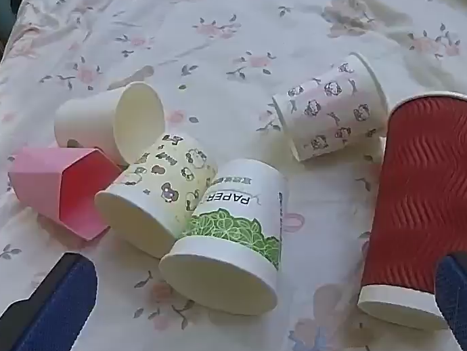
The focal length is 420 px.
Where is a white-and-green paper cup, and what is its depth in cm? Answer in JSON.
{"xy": [235, 236], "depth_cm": 22.4}
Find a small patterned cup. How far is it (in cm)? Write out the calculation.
Position in the image: (330, 108)
Endpoints: (286, 133), (381, 85)
Apparent size = sqrt((381 - 286)^2 + (133 - 85)^2) = 106 px
Real size: about 7.5 cm
Distance = focal length * real size / apparent size = 420 * 7.5 / 106 = 29.7 cm
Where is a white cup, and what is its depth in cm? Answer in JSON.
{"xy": [107, 117], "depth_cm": 30.1}
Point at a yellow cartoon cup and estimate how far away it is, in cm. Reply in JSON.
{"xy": [154, 188], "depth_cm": 25.6}
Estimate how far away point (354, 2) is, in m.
0.45
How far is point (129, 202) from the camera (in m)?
0.24
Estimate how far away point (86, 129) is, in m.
0.31
